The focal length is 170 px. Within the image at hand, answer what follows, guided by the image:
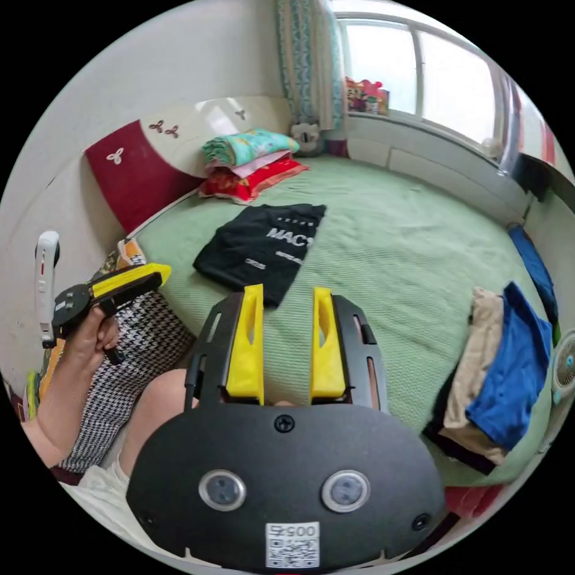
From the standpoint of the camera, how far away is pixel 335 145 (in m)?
1.18

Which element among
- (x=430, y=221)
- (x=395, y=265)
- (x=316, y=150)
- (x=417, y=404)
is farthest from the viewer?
(x=316, y=150)

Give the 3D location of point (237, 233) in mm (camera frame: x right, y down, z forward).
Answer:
(-153, -164, 500)

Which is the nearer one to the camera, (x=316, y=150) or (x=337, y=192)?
(x=337, y=192)

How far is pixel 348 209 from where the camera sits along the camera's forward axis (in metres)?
0.61

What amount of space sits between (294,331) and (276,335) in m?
0.04

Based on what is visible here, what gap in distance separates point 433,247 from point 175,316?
1041 millimetres

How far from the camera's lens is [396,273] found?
0.41 metres

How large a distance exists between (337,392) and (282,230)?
48.6 centimetres

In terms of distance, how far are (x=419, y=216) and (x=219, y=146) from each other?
1038mm

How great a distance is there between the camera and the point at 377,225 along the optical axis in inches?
21.37

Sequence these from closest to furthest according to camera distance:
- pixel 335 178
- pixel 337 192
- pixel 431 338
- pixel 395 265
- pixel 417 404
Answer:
pixel 417 404, pixel 431 338, pixel 395 265, pixel 337 192, pixel 335 178

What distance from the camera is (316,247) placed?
1.598ft

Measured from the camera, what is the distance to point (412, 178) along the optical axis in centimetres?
96.1

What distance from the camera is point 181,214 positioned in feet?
2.48

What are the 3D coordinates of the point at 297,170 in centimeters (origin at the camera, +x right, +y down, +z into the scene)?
(5.8, -75.5, 96.9)

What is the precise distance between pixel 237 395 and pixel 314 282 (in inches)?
14.67

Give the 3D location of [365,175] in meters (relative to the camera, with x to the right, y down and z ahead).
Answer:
(0.503, -0.740, 0.928)

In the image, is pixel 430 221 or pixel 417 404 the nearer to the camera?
pixel 417 404

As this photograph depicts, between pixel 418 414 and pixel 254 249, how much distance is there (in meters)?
0.54

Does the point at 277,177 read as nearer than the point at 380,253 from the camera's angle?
No

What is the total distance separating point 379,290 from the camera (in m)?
0.38

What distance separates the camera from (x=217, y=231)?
20.15 inches
